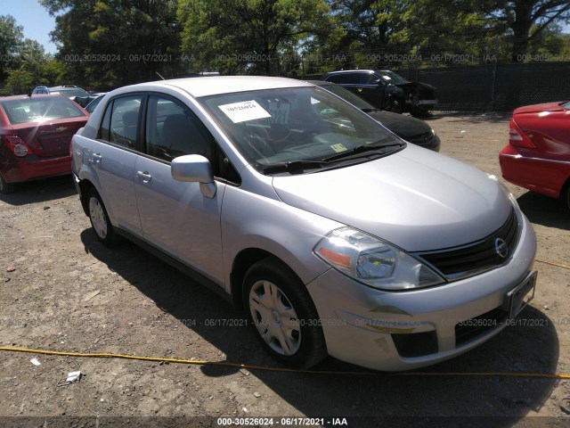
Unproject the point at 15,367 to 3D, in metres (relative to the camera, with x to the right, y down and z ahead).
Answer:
(-1.85, 1.05, 2.96)

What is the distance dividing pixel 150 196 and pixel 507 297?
2567 millimetres

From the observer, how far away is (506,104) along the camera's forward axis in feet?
48.3

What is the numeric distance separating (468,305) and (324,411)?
96cm

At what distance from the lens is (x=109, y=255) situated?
15.2 feet

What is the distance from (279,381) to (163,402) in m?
0.69

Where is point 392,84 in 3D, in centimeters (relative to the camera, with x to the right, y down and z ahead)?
(340, -410, 1370)

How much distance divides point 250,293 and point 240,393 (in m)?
0.58

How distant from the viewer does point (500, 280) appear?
2285 millimetres

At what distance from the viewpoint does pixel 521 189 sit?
5840mm

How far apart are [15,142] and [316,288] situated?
6.58 m

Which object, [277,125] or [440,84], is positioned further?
[440,84]

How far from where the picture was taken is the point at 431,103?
48.4 feet

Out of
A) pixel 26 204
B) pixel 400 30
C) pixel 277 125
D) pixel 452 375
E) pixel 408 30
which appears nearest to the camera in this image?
pixel 452 375

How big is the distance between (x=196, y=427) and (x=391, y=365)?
1.10 metres

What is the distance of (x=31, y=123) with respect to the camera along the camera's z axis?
281 inches

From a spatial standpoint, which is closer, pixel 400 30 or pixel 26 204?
pixel 26 204

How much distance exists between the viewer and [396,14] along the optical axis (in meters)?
29.7

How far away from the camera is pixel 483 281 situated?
7.29ft

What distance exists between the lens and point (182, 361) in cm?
287

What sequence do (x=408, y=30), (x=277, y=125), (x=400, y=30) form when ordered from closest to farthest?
(x=277, y=125)
(x=408, y=30)
(x=400, y=30)

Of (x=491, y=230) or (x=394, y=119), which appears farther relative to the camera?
(x=394, y=119)

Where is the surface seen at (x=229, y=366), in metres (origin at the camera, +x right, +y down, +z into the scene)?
(-0.36, 0.97, 2.77)
